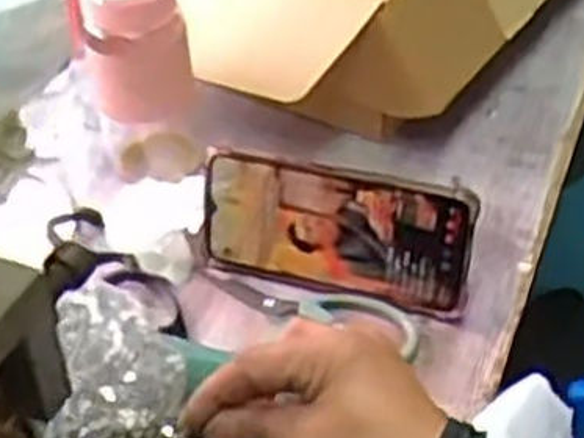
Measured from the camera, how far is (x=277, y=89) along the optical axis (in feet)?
2.93

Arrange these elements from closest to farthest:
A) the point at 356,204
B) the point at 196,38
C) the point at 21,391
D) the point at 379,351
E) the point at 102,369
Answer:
the point at 21,391
the point at 379,351
the point at 102,369
the point at 356,204
the point at 196,38

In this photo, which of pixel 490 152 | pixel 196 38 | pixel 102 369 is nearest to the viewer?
pixel 102 369

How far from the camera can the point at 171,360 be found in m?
0.54

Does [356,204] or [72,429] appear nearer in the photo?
[72,429]

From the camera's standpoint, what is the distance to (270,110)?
78.9cm

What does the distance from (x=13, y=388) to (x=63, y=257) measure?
0.04m

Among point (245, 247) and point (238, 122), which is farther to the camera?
point (238, 122)

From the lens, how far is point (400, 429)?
1.456 feet

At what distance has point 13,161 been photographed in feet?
0.65

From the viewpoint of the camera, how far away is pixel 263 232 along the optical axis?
0.69 meters

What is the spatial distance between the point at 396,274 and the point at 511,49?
0.26m

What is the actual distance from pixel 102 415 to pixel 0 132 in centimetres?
33.4

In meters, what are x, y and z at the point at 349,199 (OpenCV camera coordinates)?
(0.034, -0.011, 0.652)

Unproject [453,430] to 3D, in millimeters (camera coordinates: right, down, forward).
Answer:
(66, 86, 451)

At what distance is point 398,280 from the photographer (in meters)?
0.67

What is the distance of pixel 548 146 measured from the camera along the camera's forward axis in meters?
0.81

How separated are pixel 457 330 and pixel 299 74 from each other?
0.30 meters

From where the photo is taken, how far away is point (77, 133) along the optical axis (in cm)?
83.1

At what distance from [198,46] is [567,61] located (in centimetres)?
29.7

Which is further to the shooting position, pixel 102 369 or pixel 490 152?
pixel 490 152

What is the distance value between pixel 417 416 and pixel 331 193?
229mm

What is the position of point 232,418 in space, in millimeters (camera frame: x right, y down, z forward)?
(-25, 85, 474)
